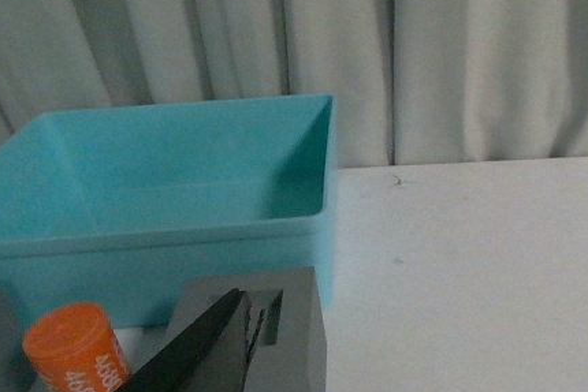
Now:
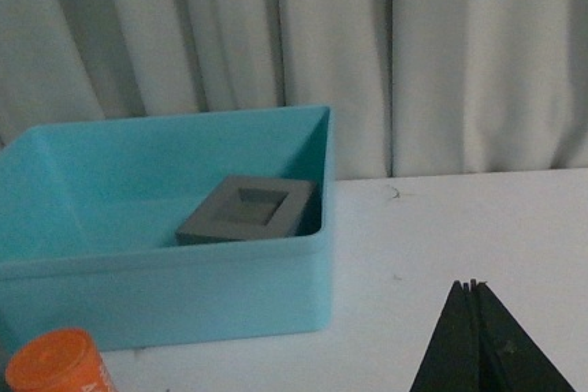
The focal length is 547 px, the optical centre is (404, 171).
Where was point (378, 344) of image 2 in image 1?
[379, 323]
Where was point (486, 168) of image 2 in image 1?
[485, 157]
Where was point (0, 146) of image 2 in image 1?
[9, 131]
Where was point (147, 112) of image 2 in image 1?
[153, 99]
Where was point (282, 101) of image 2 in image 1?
[286, 90]
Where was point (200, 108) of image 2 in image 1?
[206, 96]
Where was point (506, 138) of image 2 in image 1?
[506, 127]
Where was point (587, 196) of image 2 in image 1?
[585, 183]
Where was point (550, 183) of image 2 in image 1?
[549, 171]
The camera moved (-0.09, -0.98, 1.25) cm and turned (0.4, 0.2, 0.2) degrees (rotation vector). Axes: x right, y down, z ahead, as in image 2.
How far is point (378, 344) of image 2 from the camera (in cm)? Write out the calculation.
In image 1: (379, 323)
Lens distortion: small
Corrected for the turn = (379, 323) rotated by (-0.4, -0.2, -0.2) degrees = (378, 327)
Disparity in y = 327 - 344 = -17 px
Pixels from centre = 327 - 171 = 156 px
Depth = (focal length × move down - pixels from centre × move ahead) / disparity = (547 × (-0.98) - 156 × 1.25) / (-17) = (-536.06 - 195) / (-17) = -731.06 / (-17) = 43.0 cm
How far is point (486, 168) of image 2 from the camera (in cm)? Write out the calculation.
In image 1: (485, 157)
Lens distortion: small
Corrected for the turn = (485, 157) rotated by (-0.4, -0.2, -0.2) degrees = (483, 161)
Disparity in y = 161 - 168 = -7 px, too small to triangulate
Estimated depth ≈ 66.0 cm
